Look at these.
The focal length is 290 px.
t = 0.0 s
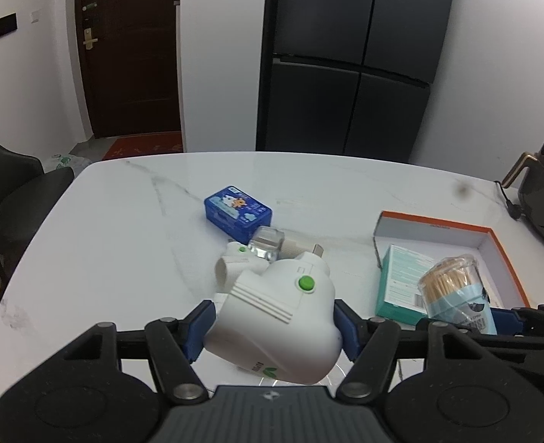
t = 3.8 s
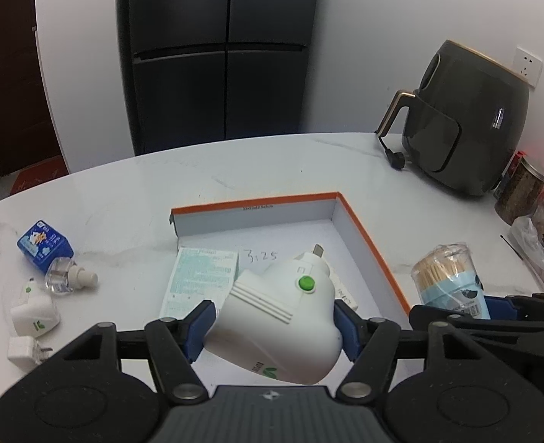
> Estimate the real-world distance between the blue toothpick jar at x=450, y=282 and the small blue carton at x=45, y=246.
around 0.439 m
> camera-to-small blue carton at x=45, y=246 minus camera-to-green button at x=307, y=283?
around 0.170 m
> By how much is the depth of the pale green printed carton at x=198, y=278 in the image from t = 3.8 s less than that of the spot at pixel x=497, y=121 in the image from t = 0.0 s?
0.547 m
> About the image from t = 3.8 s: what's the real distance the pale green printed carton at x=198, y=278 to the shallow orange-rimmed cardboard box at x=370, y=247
around 0.200 m
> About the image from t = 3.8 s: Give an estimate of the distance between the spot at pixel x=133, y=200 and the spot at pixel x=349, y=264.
around 0.339 m
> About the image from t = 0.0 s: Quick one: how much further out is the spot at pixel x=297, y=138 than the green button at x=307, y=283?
around 1.237 m
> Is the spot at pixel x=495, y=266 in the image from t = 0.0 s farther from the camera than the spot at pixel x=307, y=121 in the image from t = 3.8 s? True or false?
false
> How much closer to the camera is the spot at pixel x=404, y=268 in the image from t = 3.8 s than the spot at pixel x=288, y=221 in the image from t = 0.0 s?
0.067 m
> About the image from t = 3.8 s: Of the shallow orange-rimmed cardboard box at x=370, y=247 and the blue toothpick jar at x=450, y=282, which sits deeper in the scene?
the shallow orange-rimmed cardboard box
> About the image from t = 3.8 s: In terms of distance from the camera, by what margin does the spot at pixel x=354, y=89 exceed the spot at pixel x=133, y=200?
around 0.661 m
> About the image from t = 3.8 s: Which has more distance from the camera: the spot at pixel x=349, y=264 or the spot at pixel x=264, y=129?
the spot at pixel x=264, y=129
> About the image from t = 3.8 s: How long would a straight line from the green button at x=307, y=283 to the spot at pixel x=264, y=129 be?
around 1.400 m
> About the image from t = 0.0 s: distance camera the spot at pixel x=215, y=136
around 1.290 m
